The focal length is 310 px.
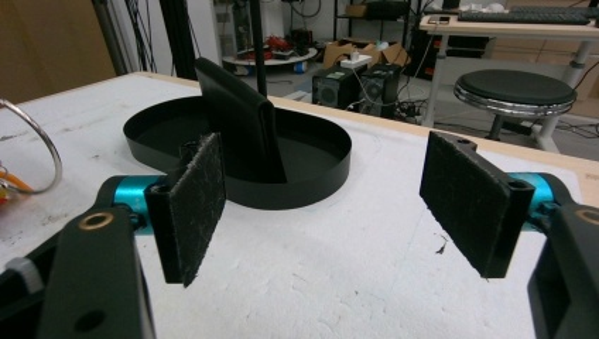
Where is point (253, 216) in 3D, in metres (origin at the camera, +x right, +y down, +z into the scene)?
(-0.040, 0.042, 0.275)

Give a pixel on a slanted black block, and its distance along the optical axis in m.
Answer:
(240, 120), 0.301 m

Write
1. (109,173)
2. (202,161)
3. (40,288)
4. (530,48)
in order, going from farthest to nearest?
(530,48), (109,173), (202,161), (40,288)

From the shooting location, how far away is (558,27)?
1.101m

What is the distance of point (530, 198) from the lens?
72 mm

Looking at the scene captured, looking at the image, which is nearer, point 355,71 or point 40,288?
point 40,288

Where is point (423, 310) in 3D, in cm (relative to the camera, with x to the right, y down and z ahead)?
(8.0, 9.0, 19.5)

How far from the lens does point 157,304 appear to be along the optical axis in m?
0.204

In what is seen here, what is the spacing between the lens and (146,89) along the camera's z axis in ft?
1.996

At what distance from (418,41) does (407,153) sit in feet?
8.478

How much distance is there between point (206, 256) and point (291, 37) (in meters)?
3.254

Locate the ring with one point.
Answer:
[43,141]

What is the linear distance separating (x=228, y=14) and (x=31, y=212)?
9.378 ft

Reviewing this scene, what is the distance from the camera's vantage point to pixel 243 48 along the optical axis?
117.18 inches

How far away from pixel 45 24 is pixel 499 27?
2.001 m

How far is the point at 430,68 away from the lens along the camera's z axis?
102.24 inches

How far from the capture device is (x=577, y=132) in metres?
1.812

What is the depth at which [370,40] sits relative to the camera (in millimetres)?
2926

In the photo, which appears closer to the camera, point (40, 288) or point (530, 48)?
point (40, 288)
